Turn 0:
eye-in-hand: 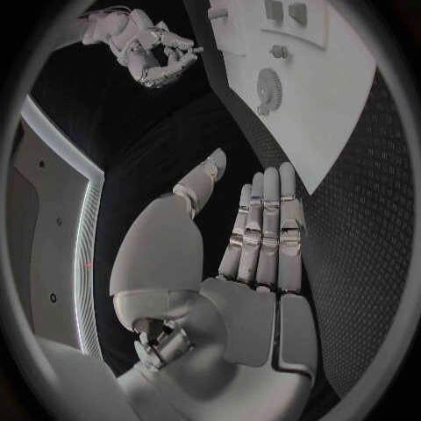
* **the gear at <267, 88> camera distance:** 144 mm
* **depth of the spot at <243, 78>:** 224 mm
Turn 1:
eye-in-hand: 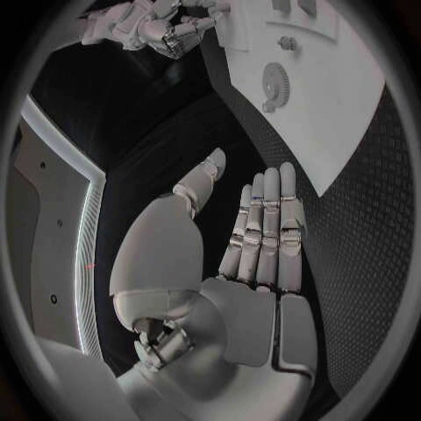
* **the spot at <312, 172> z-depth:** 150 mm
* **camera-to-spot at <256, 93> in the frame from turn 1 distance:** 216 mm
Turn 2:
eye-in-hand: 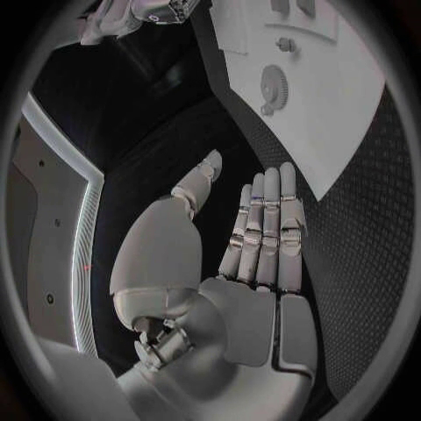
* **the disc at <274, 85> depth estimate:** 127 mm
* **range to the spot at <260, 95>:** 194 mm
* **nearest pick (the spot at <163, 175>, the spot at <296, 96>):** the spot at <296, 96>
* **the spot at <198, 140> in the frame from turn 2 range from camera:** 1255 mm
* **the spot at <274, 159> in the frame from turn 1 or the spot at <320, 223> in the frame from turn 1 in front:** the spot at <320, 223> in the frame from turn 1
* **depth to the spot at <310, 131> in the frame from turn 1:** 120 mm
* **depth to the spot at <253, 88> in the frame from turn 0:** 203 mm
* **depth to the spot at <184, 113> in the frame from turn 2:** 1414 mm
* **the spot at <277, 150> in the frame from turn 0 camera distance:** 239 mm
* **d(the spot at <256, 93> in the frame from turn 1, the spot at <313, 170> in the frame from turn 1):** 186 mm
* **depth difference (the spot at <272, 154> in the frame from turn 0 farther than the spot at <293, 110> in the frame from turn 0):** 138 mm
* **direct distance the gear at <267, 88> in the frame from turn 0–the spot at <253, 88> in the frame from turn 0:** 82 mm
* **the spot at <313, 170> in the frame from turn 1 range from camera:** 145 mm
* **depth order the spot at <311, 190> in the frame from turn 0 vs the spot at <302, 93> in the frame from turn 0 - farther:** the spot at <311, 190> in the frame from turn 0
